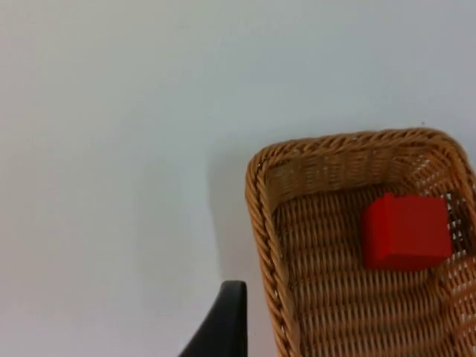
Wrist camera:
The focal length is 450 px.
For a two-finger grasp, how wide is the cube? approx. 0.068m
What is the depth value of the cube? approx. 0.351m
